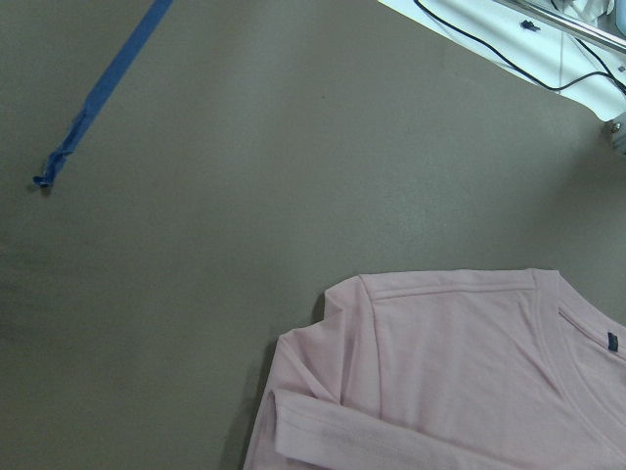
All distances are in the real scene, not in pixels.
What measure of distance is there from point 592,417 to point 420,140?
0.707 ft

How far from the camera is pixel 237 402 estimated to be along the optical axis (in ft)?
0.746

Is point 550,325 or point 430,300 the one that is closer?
point 430,300

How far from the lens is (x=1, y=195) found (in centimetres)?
22.6

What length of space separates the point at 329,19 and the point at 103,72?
170mm

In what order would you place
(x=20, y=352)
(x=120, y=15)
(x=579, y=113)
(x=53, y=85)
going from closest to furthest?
(x=20, y=352) < (x=53, y=85) < (x=120, y=15) < (x=579, y=113)

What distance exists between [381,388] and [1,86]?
0.266m

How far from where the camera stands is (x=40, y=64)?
0.258m

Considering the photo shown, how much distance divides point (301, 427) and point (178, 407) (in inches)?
2.44

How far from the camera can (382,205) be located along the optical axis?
0.981ft

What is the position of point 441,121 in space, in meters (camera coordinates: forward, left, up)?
(0.344, -0.097, 0.087)

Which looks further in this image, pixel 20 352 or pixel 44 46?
pixel 44 46

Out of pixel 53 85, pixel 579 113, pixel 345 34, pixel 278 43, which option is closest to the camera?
pixel 53 85

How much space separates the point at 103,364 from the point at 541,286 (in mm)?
278

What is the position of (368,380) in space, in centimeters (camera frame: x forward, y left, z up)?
(25.2, -3.0, -7.9)

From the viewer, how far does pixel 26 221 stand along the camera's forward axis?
0.226m

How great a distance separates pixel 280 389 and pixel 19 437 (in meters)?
0.117

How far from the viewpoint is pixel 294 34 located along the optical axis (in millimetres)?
327

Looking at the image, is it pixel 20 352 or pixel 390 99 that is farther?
pixel 390 99

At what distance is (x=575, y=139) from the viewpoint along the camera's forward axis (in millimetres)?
386

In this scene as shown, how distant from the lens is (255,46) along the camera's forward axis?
312 mm

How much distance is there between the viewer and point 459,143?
34.1cm

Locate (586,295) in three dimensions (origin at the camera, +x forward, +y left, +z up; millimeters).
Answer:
(327, -197, -41)
